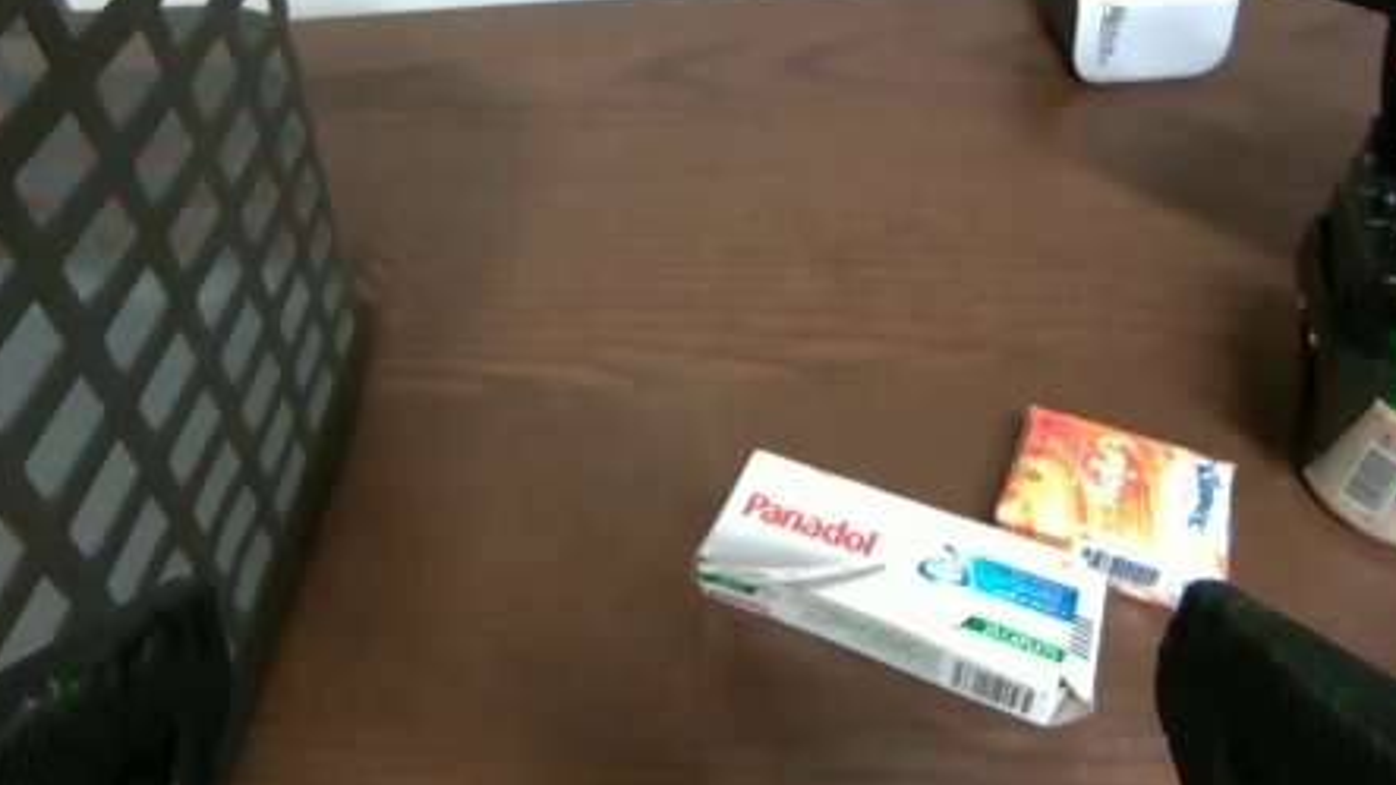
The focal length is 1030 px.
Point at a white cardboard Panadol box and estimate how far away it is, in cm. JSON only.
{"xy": [931, 591], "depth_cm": 33.1}
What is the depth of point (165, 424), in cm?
25.8
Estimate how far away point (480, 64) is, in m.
0.625
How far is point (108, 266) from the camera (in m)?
0.237
